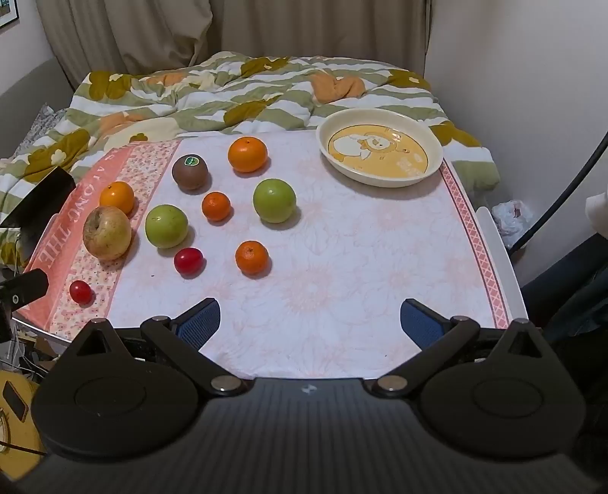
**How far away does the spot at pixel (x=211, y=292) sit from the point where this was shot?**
0.298 m

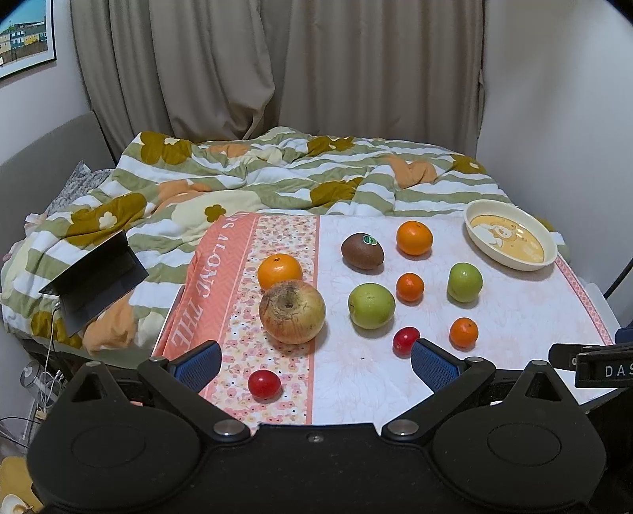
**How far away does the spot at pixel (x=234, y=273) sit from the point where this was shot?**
0.427 m

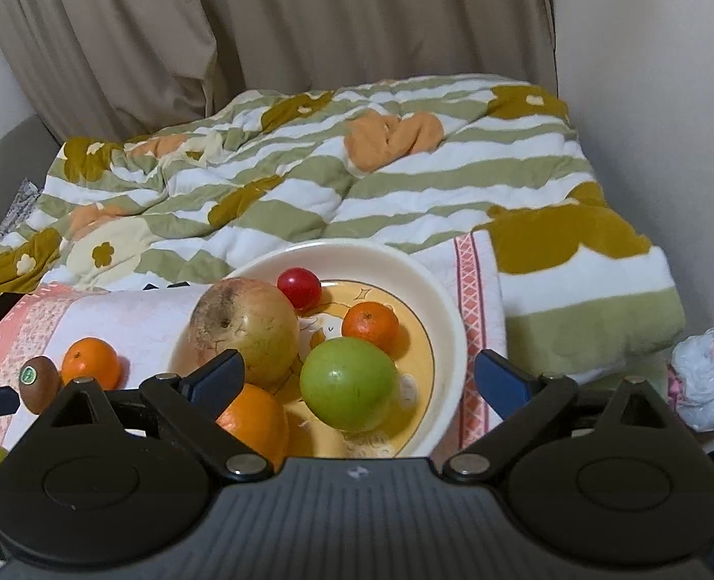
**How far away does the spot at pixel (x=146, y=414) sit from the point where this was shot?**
0.080 m

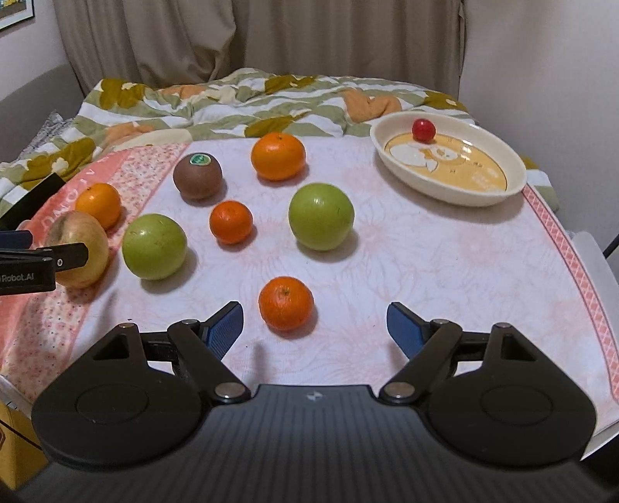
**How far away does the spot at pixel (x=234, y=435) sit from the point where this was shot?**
0.042 m

